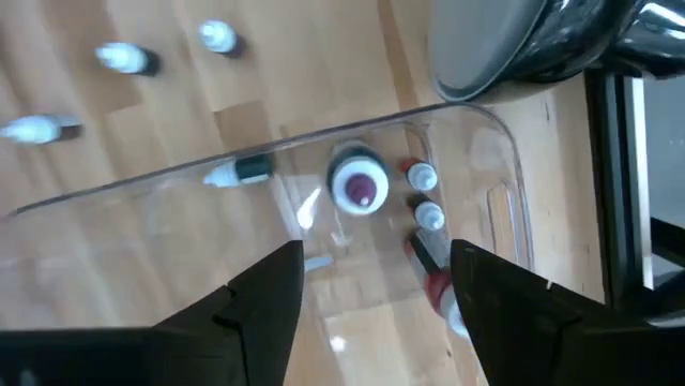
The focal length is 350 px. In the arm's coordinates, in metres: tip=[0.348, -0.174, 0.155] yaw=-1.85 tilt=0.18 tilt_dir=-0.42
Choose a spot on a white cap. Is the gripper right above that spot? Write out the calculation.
White cap: pixel (422, 176)
Where the gripper would land: (368, 209)
Offset right in the picture ≈ 0.040 m
Offset up in the picture ≈ 0.008 m
Picture right, in the arm's axes = (cos(yaw), sin(yaw)) = (cos(-1.85), sin(-1.85)) = (-0.276, -0.961)
Picture up, in the arm's axes = (-sin(yaw), cos(yaw)) = (0.961, -0.276)
Move = offset right · picture right + offset up · picture up = 0.040 · (-0.276, -0.961) + 0.008 · (0.961, -0.276) = (-0.003, -0.041) m
New position = tip + move = (0.348, -0.174) + (-0.003, -0.041) = (0.345, -0.215) m
Length of the move = √((-0.003)² + (-0.041)²) = 0.041 m
Lined up (within 0.02 m)? 0.041 ≥ 0.02, so no
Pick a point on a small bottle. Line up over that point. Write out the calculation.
Small bottle: pixel (126, 58)
Where the gripper would land: (368, 209)
Offset right in the picture ≈ -0.144 m
Offset up in the picture ≈ 0.081 m
Picture right, in the arm's axes = (cos(yaw), sin(yaw)) = (cos(-1.85), sin(-1.85)) = (-0.276, -0.961)
Picture up, in the arm's axes = (-sin(yaw), cos(yaw)) = (0.961, -0.276)
Move = offset right · picture right + offset up · picture up = -0.144 · (-0.276, -0.961) + 0.081 · (0.961, -0.276) = (0.118, 0.116) m
New position = tip + move = (0.348, -0.174) + (0.118, 0.116) = (0.466, -0.058) m
Length of the move = √(0.118² + 0.116²) = 0.165 m
Lined up before the move (within 0.02 m)? 0.165 ≥ 0.02, so no
